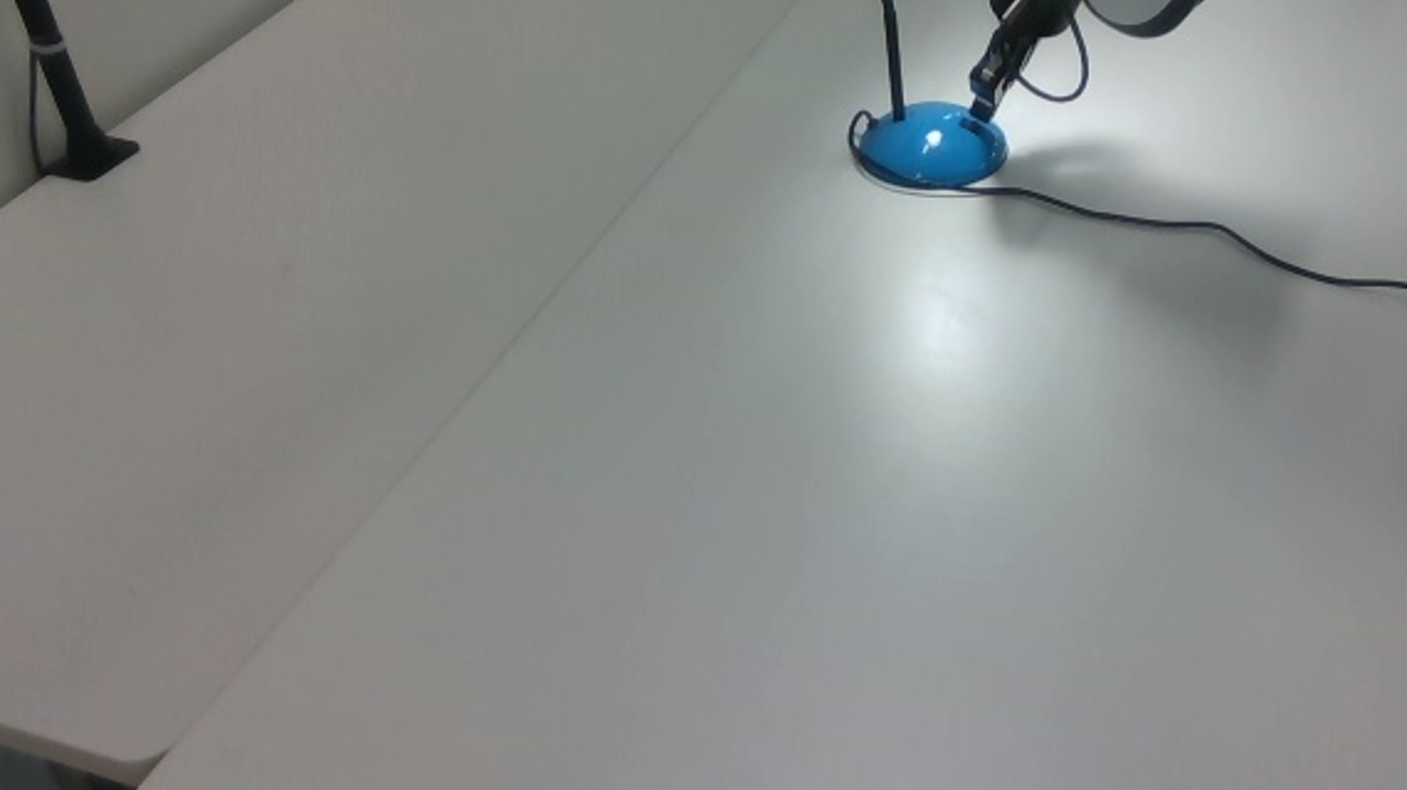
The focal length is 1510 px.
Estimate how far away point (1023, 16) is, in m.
1.258
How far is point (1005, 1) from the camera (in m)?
1.261
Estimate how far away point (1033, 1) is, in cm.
124.5
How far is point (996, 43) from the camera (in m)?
1.285
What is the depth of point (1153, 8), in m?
1.078
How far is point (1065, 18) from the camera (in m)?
1.266
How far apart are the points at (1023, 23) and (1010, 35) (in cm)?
1.7
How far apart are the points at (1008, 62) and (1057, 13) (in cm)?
6.6
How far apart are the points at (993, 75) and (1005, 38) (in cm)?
3.3
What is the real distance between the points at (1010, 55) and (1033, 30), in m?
0.030
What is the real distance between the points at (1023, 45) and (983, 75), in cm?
4.7
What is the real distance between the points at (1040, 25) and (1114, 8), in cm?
17.4
